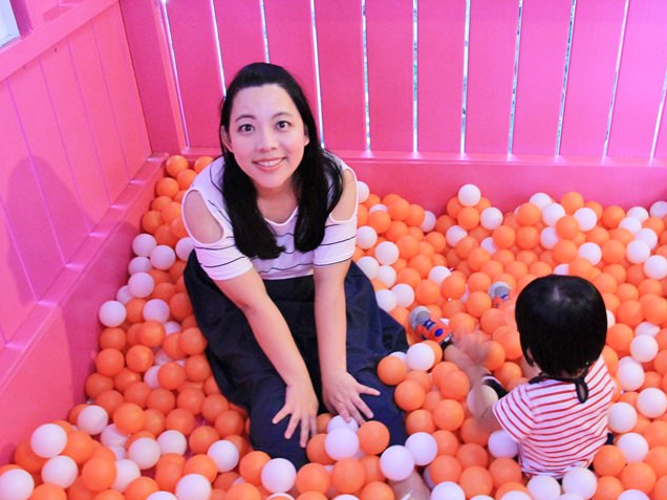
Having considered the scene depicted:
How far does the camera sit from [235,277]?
182 cm

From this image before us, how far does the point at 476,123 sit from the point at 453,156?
5.6 inches

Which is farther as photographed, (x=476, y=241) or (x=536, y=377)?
(x=476, y=241)

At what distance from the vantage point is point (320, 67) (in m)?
2.56

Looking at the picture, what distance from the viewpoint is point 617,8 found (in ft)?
7.60

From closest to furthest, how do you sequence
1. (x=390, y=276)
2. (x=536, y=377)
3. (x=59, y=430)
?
(x=536, y=377)
(x=59, y=430)
(x=390, y=276)

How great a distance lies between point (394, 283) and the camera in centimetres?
237

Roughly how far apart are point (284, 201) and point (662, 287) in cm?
123

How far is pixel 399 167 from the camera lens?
266 cm

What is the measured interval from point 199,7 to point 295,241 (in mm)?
1041

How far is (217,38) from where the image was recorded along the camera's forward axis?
8.41 feet

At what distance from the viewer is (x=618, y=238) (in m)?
2.42

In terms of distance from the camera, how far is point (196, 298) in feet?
6.98

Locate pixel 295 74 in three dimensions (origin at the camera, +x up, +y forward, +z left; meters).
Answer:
(0.59, 2.58, 0.13)

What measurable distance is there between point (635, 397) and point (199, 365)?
1.15m

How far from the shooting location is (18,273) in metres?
1.96

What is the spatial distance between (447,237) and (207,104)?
37.8 inches

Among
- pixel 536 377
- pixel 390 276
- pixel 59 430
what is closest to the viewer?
pixel 536 377

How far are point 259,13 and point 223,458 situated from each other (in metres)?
1.42

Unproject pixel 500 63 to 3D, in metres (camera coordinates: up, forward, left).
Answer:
(0.61, 2.46, -0.55)

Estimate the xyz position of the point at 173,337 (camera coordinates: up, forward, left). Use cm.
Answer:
(-24, 215, 44)

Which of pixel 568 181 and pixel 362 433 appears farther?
pixel 568 181
